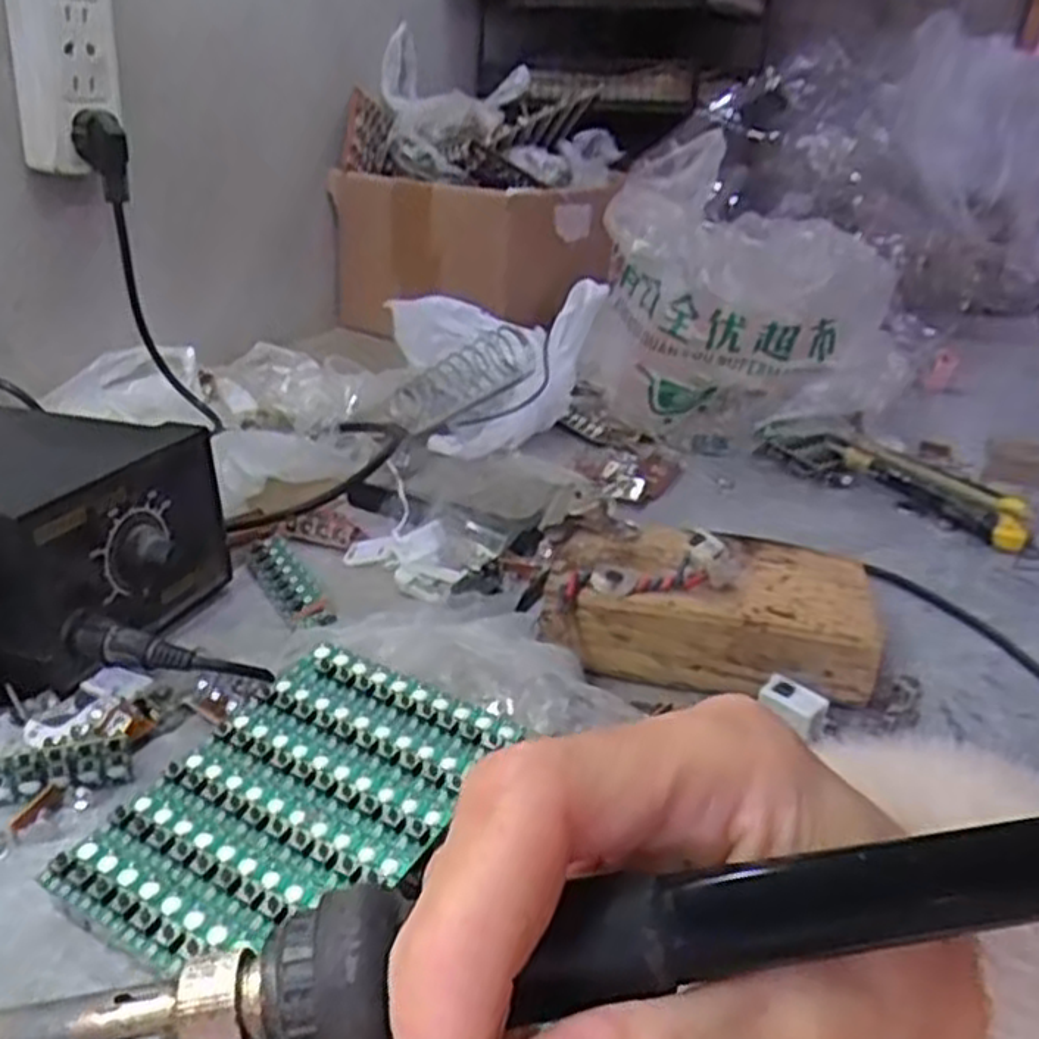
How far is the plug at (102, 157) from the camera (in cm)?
59.1
